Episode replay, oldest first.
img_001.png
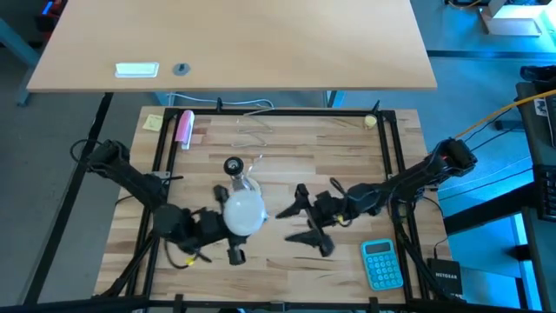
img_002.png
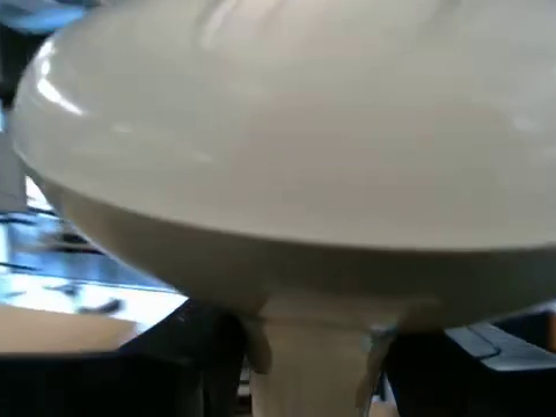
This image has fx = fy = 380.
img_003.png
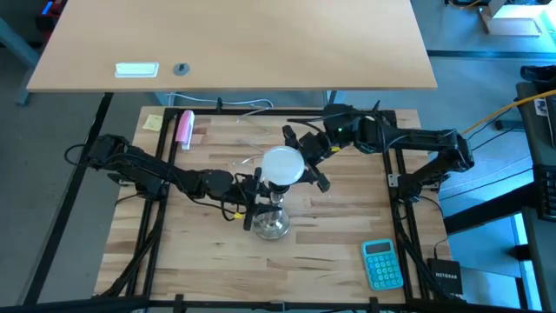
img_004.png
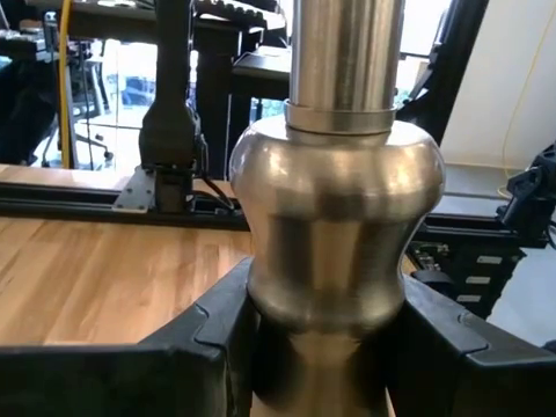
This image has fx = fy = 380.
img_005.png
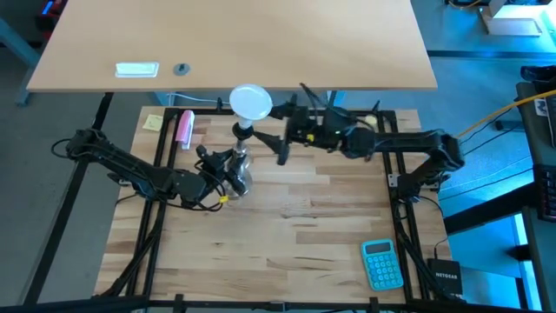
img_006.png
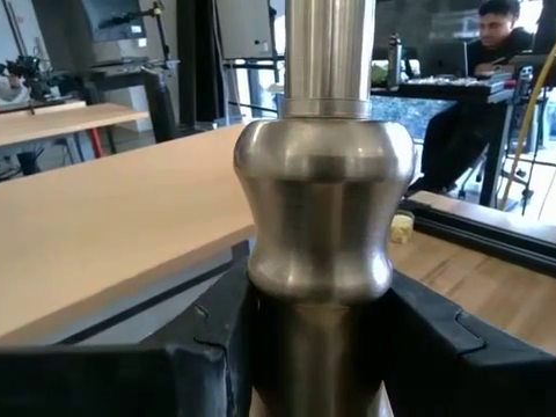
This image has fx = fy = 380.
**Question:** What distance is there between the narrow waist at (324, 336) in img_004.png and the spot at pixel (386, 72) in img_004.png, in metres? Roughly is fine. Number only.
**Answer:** 0.05

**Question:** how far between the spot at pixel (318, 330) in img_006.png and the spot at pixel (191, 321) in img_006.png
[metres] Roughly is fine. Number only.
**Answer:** 0.03

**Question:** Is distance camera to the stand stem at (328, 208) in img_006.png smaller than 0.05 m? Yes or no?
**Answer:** no

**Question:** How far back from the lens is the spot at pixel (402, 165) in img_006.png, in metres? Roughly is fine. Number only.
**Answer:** 0.07

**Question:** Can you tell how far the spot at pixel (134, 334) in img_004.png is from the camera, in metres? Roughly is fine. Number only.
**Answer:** 0.39

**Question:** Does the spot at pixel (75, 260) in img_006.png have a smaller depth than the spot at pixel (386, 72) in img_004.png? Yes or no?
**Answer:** no

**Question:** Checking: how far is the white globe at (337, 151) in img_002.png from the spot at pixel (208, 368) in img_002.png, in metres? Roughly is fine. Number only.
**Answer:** 0.04

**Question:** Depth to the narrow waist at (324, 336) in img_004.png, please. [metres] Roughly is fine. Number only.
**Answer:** 0.07

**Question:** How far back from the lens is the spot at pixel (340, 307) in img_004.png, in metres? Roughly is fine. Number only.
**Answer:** 0.07

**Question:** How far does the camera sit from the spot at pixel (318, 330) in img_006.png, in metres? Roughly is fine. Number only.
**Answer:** 0.08

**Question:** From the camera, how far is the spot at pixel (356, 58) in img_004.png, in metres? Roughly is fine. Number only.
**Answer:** 0.06

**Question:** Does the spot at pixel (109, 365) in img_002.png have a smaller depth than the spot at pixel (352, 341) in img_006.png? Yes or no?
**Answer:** yes

